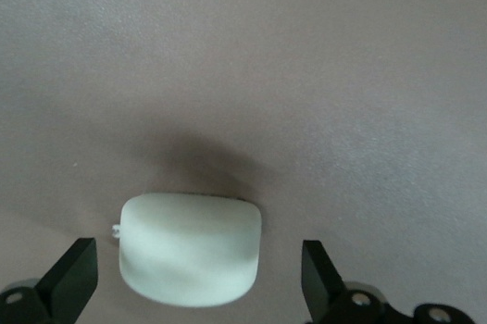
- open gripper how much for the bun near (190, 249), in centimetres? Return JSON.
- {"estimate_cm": 6.1}
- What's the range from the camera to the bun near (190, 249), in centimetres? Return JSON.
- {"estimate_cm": 14.5}
